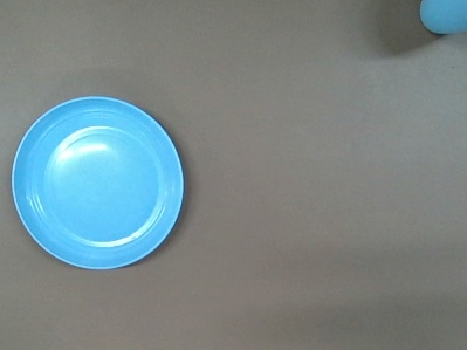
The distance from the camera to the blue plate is 21 inches.
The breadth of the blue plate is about 8 inches.
